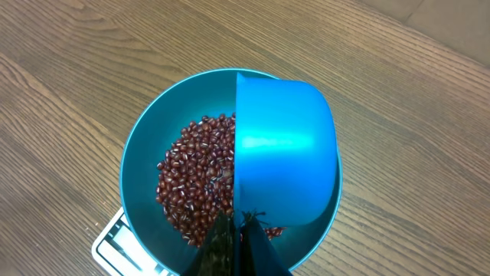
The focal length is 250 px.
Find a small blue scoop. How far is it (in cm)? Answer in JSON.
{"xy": [285, 133], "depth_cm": 10.7}
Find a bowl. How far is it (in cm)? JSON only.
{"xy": [200, 96], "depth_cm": 22.9}
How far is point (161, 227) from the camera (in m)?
0.200
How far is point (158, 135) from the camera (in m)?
0.224
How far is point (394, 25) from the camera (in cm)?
36.1
